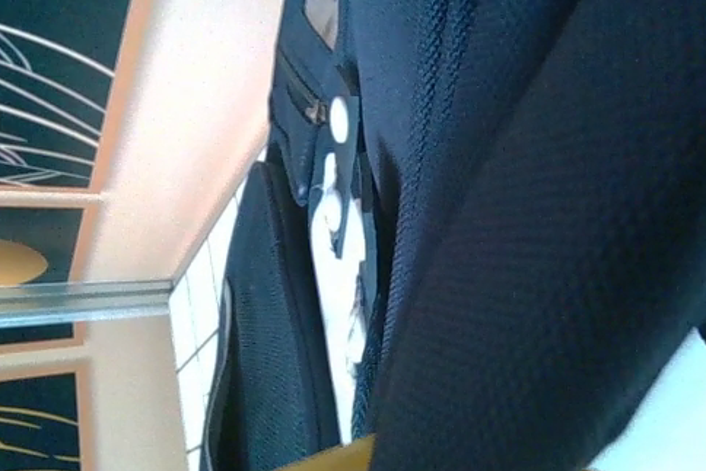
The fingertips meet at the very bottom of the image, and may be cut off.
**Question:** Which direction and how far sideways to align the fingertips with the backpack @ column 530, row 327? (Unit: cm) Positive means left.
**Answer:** -0.9

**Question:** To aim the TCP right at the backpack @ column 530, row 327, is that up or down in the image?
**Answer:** up

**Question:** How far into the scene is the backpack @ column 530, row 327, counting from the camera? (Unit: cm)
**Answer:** 5.4

